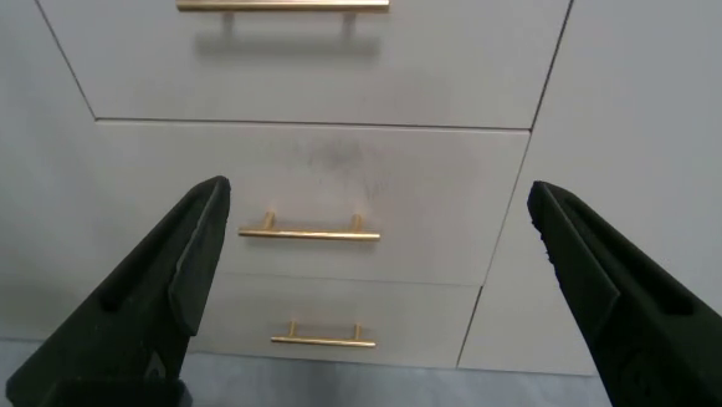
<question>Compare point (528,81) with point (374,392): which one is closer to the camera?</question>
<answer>point (528,81)</answer>
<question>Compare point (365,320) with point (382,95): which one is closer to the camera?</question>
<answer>point (382,95)</answer>
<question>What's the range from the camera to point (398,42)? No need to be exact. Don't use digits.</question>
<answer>twenty-nine centimetres</answer>
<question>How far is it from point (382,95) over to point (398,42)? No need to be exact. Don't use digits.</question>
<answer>four centimetres</answer>
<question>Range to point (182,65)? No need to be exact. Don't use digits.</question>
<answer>thirty-one centimetres</answer>
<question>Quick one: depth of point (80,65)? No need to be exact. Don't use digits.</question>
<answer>thirty-one centimetres</answer>
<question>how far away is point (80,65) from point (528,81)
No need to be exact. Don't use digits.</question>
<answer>thirty-five centimetres</answer>
